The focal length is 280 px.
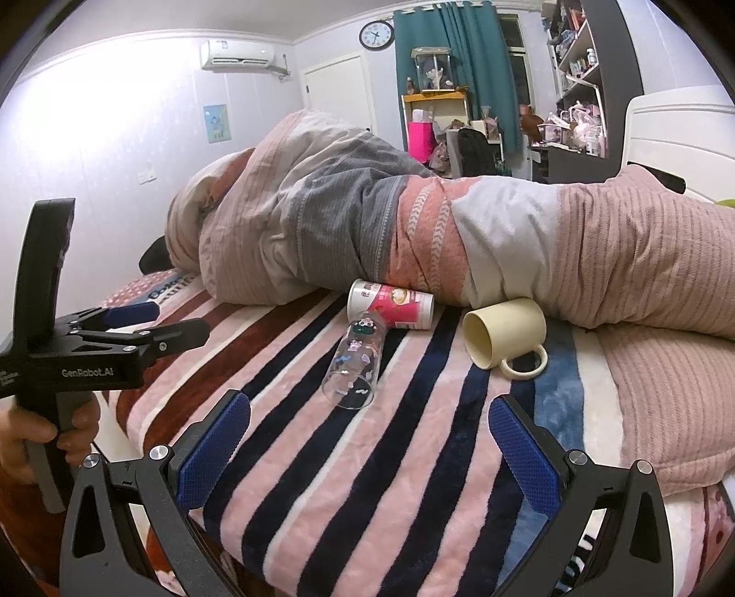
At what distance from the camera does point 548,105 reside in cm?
180.3

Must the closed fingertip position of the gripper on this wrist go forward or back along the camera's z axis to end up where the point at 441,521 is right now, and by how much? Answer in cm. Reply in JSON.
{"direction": "forward", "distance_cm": 6.8}

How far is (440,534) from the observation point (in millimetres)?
186

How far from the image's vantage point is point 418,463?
256 mm

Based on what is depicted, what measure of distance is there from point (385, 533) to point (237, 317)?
48.4 centimetres

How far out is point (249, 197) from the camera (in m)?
0.457

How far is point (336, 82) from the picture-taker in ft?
8.510

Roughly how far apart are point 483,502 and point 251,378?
0.346 metres

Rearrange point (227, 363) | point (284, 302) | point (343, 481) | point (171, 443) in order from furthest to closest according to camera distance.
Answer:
point (284, 302), point (227, 363), point (171, 443), point (343, 481)

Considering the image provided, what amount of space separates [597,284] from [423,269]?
0.261m

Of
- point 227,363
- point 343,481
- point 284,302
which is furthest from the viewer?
point 284,302

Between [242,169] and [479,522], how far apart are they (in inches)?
30.84

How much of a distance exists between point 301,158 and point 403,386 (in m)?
0.442

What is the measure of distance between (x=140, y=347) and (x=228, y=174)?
24.04 inches

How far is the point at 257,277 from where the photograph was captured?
505 millimetres

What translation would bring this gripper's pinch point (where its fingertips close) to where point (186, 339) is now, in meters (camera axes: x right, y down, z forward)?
(-0.113, -0.020, 0.022)

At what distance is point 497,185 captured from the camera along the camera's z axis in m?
0.373

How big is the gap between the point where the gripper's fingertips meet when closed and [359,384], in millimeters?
203

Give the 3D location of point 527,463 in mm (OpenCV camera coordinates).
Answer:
(54, 50, 73)

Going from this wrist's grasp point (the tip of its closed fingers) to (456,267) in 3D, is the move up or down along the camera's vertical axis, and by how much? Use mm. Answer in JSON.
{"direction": "up", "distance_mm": 101}

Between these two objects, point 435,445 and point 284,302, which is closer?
point 435,445

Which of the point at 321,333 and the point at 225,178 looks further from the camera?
the point at 225,178

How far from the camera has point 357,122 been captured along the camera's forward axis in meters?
2.805

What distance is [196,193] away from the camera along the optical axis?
56.8 cm

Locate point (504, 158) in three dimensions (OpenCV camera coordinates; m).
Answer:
(1.374, -1.528, 2.258)

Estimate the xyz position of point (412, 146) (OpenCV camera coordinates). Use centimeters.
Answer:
(45.9, -164.4, 243.1)

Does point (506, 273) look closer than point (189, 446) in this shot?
No
